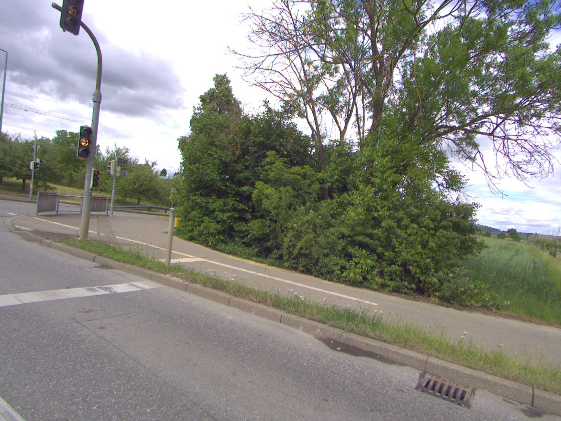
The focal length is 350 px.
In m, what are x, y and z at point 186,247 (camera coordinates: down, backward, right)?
(1.29, -12.64, -3.39)

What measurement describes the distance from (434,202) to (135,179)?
1760 inches

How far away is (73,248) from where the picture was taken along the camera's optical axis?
8.41m

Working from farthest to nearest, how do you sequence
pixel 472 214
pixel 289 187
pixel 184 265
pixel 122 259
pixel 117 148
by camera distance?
pixel 117 148 → pixel 289 187 → pixel 472 214 → pixel 184 265 → pixel 122 259

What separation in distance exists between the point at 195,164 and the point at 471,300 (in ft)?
37.5

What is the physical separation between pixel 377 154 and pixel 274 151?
456cm

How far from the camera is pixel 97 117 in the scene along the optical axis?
1001 centimetres

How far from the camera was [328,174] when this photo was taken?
13004 millimetres

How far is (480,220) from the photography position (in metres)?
9.86

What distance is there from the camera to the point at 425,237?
32.2 feet

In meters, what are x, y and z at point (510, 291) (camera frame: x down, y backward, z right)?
(2.63, -11.25, 7.81)

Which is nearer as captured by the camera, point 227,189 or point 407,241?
point 407,241

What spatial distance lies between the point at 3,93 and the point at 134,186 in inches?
819

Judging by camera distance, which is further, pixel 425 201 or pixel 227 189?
pixel 227 189

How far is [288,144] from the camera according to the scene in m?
14.3

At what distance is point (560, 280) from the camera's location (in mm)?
15492

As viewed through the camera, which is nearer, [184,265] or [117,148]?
[184,265]

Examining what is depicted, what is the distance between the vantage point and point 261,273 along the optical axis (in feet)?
32.0

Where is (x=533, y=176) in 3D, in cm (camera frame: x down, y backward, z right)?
(-98, -1013, 768)

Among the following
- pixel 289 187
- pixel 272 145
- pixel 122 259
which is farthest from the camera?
pixel 272 145

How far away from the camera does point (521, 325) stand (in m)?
7.92

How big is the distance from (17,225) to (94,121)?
5.32m

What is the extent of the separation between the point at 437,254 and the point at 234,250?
686 centimetres
